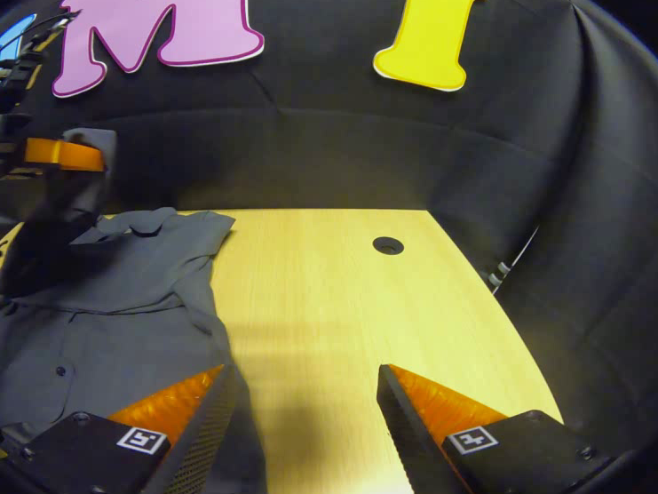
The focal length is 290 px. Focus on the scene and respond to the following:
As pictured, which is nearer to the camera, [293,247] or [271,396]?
[271,396]

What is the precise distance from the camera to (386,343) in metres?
0.29

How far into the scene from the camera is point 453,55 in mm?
296

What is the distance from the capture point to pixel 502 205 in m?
0.52

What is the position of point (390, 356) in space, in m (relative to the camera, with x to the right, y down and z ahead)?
(0.066, 0.130, 0.275)

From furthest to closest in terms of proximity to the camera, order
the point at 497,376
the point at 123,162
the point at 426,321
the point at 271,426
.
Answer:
the point at 123,162 > the point at 426,321 > the point at 497,376 > the point at 271,426

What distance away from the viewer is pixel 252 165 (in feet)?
1.46

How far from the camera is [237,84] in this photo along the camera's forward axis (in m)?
0.32

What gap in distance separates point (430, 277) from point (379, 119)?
28.0cm

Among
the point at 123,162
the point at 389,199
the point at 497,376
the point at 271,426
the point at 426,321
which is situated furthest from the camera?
the point at 389,199

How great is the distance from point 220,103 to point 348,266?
32.8cm

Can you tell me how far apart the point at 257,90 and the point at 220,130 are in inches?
3.61

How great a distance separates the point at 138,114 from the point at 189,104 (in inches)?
3.42

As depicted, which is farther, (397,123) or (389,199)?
(389,199)

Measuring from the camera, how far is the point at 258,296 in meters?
0.34

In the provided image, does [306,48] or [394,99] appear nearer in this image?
[306,48]

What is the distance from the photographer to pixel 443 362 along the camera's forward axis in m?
0.27

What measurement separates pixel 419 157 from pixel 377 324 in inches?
13.11

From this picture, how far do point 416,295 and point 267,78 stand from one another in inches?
15.26

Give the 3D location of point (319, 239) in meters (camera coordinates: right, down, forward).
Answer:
(-0.016, -0.014, 0.458)

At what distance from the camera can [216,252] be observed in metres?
0.40

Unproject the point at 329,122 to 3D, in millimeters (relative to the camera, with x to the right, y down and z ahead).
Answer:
(3, -214, 394)

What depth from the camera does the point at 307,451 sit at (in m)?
0.18
